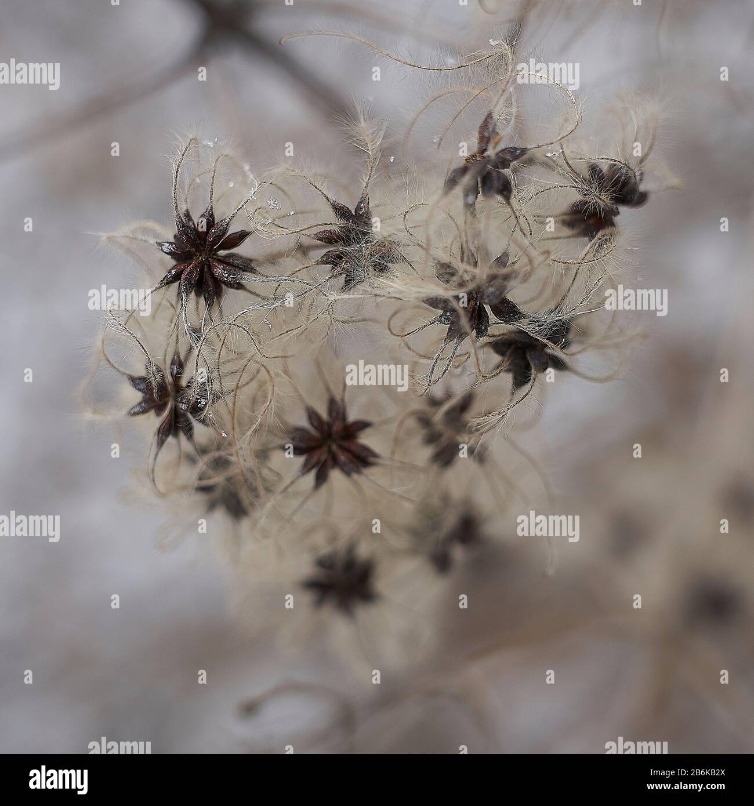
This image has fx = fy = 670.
Estimate the distance from the camera to the star-shaped seed pod at <206, 256>. Answer in a sentence.
The star-shaped seed pod at <206, 256> sits about 6.4 centimetres away.
Estimate the distance from the camera to the dried flower cluster at <391, 310>. Answer in a sentence.
The dried flower cluster at <391, 310> sits about 7.2 centimetres away.
Estimate the distance from the camera to the spot at pixel <710, 210>. Answer in a sentence.
The spot at pixel <710, 210> sits about 8.7 centimetres away.
Estimate the distance from the camera to the spot at pixel <584, 518>. Answer in a sentence.
The spot at pixel <584, 518> sits about 9.1 centimetres away.
Estimate the distance from the camera to the spot at pixel <621, 418>. Answer in a sentence.
The spot at pixel <621, 418> sits about 9.0 centimetres away.
Estimate the distance from the camera to the spot at pixel <231, 376>. Answer in a sentence.
The spot at pixel <231, 376> sits about 6.8 centimetres away.
how far is the dried flower cluster at <391, 310> from the star-shaped seed pod at <206, 256> in real life
Answer in a sentence.
It's about 2.0 centimetres.
